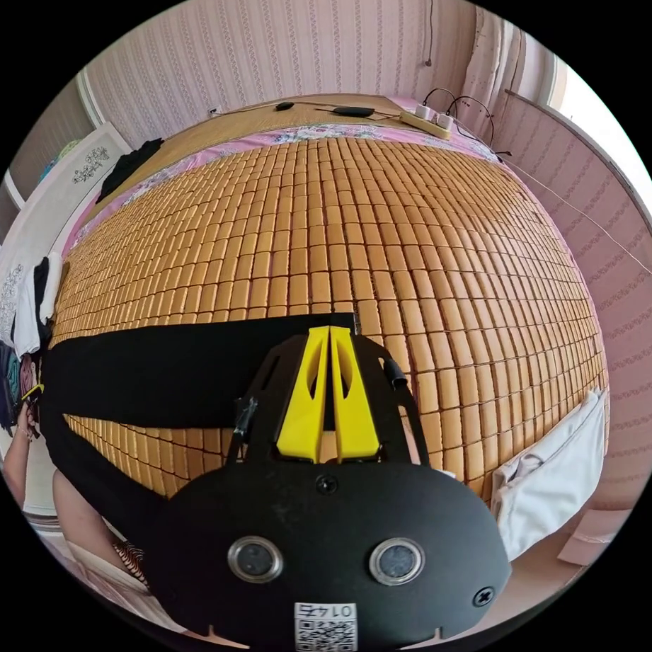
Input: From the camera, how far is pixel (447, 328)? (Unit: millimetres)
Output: About 182 millimetres
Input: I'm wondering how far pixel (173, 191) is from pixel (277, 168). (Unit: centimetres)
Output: About 27.8 centimetres
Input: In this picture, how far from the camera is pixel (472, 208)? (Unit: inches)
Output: About 9.8 inches
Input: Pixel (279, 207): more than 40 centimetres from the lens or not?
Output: No
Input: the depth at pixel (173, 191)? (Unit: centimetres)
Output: About 33.2 centimetres
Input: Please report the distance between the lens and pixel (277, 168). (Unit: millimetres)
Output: About 311 millimetres
